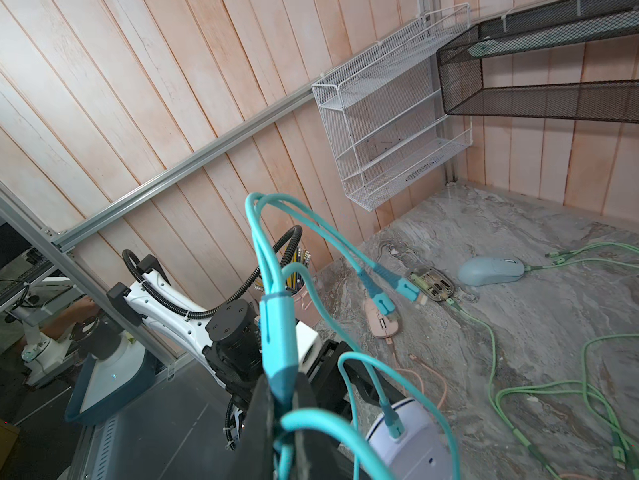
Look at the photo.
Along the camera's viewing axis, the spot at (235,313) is 32 cm out.
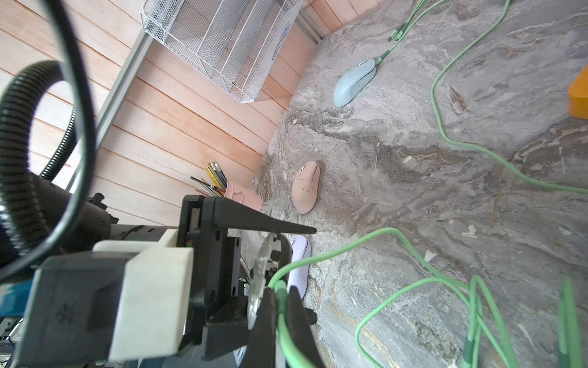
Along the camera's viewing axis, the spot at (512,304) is 18 cm out.
